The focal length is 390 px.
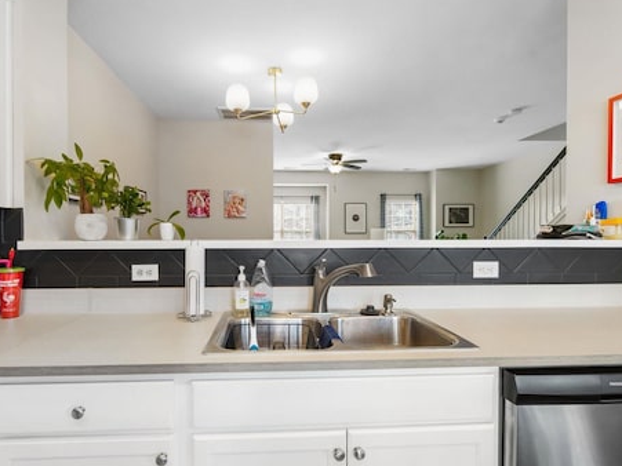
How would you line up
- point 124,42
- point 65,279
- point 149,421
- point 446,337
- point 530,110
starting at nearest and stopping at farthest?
1. point 149,421
2. point 446,337
3. point 65,279
4. point 124,42
5. point 530,110

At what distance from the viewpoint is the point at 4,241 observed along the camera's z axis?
58.6 inches

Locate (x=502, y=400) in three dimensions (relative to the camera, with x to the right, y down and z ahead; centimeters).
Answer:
(52, 46, 109)

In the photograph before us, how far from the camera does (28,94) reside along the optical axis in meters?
1.52

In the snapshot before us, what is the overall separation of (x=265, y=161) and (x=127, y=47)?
205 cm

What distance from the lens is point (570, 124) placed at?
2.15m

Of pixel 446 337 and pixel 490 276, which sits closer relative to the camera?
pixel 446 337

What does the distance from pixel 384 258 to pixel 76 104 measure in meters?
2.16

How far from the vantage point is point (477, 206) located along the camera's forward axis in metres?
8.32

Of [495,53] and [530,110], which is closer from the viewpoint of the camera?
[495,53]

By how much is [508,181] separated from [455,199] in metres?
1.03

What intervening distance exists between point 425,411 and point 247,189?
3755mm

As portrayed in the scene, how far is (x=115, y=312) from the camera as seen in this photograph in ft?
5.06

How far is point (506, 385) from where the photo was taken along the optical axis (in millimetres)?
1079

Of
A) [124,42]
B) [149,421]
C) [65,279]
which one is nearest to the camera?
[149,421]

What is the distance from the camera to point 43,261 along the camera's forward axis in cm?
151

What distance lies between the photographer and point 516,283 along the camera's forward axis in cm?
179

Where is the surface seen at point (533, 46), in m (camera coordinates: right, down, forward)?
(1.61, -1.36, 3.03)

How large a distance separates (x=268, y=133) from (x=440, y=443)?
13.3 ft

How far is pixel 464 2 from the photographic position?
7.94 ft

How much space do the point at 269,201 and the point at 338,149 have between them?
2.04 meters

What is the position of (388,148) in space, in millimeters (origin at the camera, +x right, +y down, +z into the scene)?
(1172, -1309, 6221)

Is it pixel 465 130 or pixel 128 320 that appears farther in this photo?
pixel 465 130
